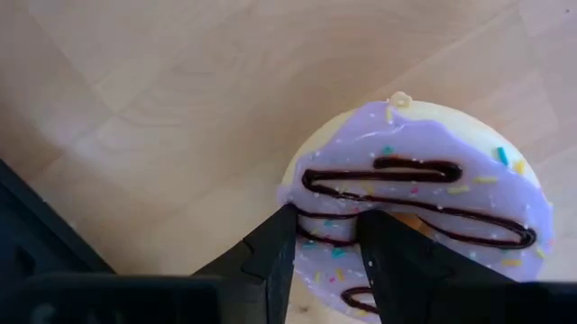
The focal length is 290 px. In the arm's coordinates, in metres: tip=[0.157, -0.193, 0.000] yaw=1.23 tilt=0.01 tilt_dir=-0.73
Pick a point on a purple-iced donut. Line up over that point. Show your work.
Purple-iced donut: pixel (424, 202)
Where the gripper would land: (318, 216)
Offset right in the picture ≈ 0.031 m
Offset up in the picture ≈ 0.014 m
Picture right, in the arm's axes = (cos(yaw), sin(yaw)) = (cos(1.23), sin(1.23)) = (0.334, 0.942)
Picture up, in the arm's axes = (-sin(yaw), cos(yaw)) = (-0.942, 0.334)
Move = offset right × picture right + offset up × picture up = 0.031 × (0.334, 0.942) + 0.014 × (-0.942, 0.334) = (-0.003, 0.034) m
Goal = tip + move = (0.157, -0.193) + (-0.003, 0.034) = (0.154, -0.159) m
Length of the move = √((-0.003)² + 0.034²) = 0.034 m
Lined up before the move (within 0.02 m)? 0.034 ≥ 0.02, so no
